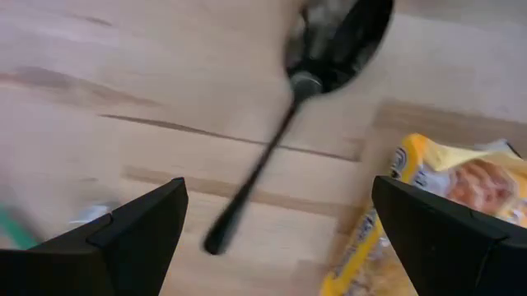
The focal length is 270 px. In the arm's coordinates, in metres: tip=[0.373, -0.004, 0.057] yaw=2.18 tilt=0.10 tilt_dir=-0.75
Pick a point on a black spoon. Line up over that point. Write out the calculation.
Black spoon: pixel (283, 123)
Spot straight below the gripper: (288, 138)
Offset right in the image ≈ -0.004 m
Offset up in the image ≈ 0.009 m
Image right, in the arm's axes = (cos(yaw), sin(yaw)) = (cos(2.18), sin(2.18)) = (-0.572, 0.820)
Image up, in the arm's axes = (-sin(yaw), cos(yaw)) = (-0.820, -0.572)
Move = offset right * image right + offset up * image up = -0.004 * (-0.572, 0.820) + 0.009 * (-0.820, -0.572) = (-0.005, -0.008) m
New position = tip + move = (0.373, -0.004) + (-0.005, -0.008) = (0.368, -0.012) m
Distance to move = sqrt((-0.005)^2 + (-0.008)^2) = 0.009 m
Lined up already (within 0.02 m)? 0.009 < 0.02, so yes
